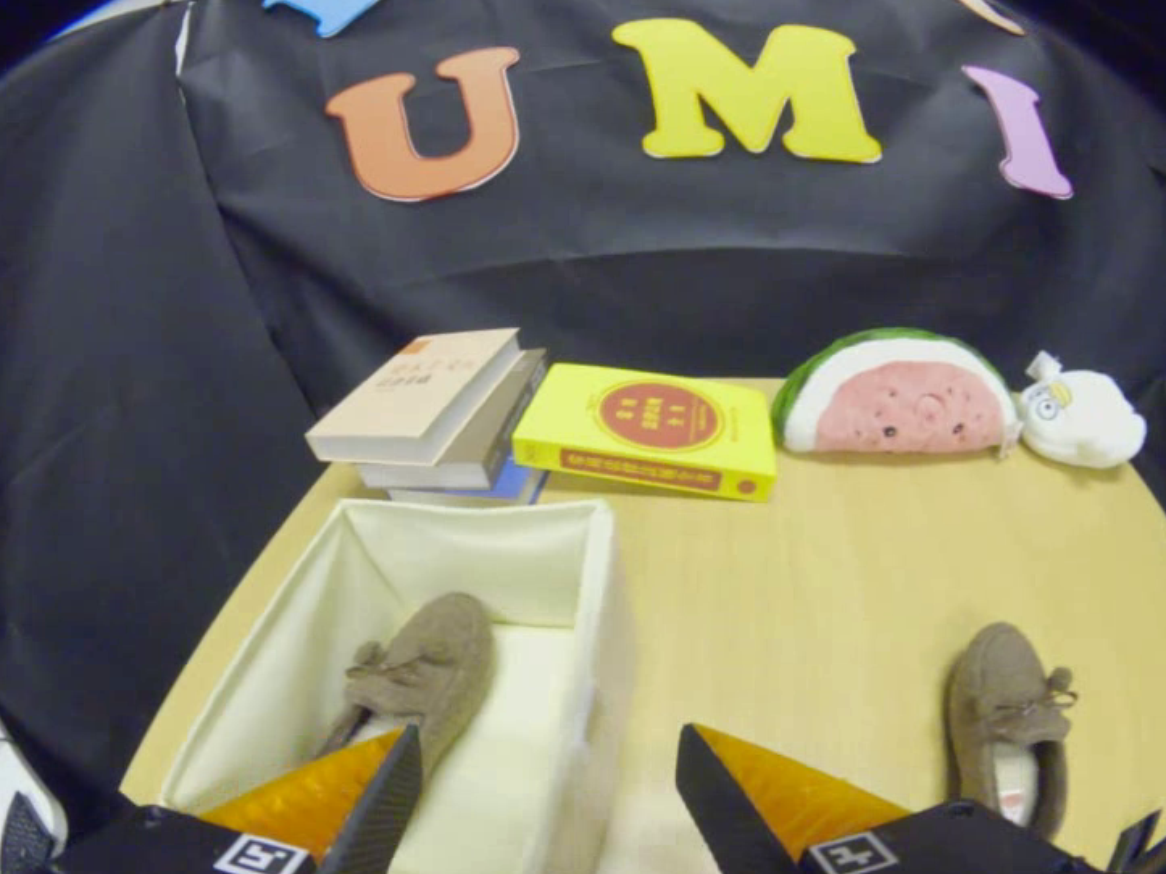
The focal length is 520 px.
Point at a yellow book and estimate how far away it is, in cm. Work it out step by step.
Pixel: (649, 429)
Edges: (527, 409), (775, 448)
Span in the image = √((775 − 527)² + (448 − 409)²) = 251 px
Physical span ≈ 26.4 cm
Depth = focal length × physical span / span in the image = 520 × 26.4 / 251 = 54.7 cm
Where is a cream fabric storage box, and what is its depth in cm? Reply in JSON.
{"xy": [594, 674], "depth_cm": 22.3}
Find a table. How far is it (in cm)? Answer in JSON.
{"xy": [823, 594], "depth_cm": 39.2}
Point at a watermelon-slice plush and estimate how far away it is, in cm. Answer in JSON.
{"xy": [892, 394], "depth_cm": 46.2}
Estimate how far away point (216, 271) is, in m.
0.698
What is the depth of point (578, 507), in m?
0.285
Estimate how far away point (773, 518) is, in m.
0.477
